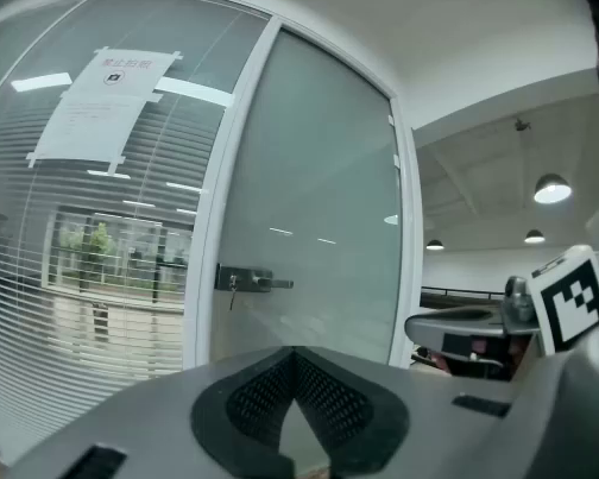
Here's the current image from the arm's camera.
> At what distance from the camera does the spot at pixel (163, 309) appear? Report lengths in millimetres. Roughly is fine. Say it as you would aloud.
Three hundred fifty-six millimetres.
> The spot at pixel (238, 258) and the spot at pixel (163, 309): distance? Report lengths in millimetres. Roughly is fine. Say it as you would aloud.
Two hundred forty-three millimetres.
> I want to know how far the spot at pixel (155, 263) is from the camera. Report lengths in millimetres. Roughly is fine. Say it as you would aloud.
Three hundred sixty-four millimetres.
> What's the additional depth of the spot at pixel (322, 171) compared with the spot at pixel (168, 360)? Report lengths in millimetres. Roughly is fine. Say it as you would aloud.
Three hundred fifty millimetres.
> Nearer to camera: the spot at pixel (352, 234), or the spot at pixel (238, 258)?
The spot at pixel (238, 258).
